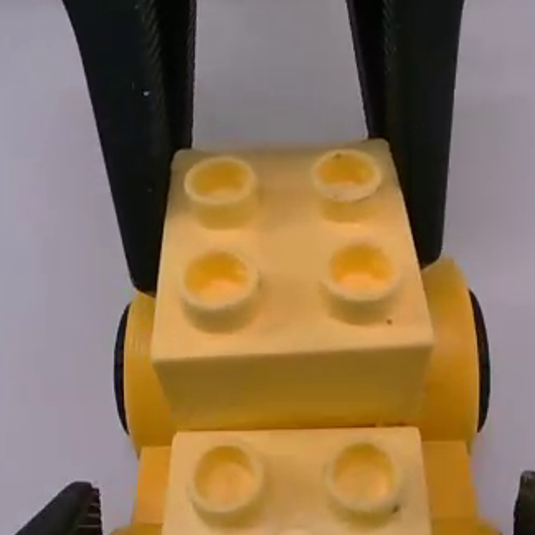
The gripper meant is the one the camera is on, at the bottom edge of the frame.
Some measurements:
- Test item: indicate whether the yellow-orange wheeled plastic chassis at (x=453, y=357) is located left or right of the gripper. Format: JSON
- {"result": "right"}
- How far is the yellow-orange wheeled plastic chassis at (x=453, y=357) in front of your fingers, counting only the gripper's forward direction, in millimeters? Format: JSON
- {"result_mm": 12}
